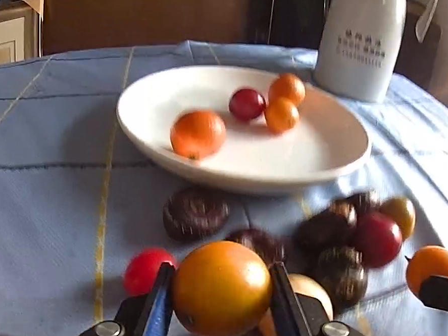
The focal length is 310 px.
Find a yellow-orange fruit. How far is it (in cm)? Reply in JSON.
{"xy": [221, 290], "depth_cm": 10.3}
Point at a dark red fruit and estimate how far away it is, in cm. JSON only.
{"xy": [377, 239], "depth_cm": 18.3}
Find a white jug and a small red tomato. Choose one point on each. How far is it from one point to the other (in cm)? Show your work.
White jug: pixel (362, 25), depth ≈ 39.8 cm
Small red tomato: pixel (145, 270), depth ≈ 15.8 cm
Difference across the image ≈ 40.4 cm
Depth difference = 39.8 - 15.8 = 24.0 cm
Straight-line distance = sqrt(difference across the image^2 + depth difference^2) = sqrt(40.4^2 + 24.0^2) = 47.0 cm
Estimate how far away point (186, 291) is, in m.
0.10
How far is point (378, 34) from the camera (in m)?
0.40
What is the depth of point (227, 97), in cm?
38.0
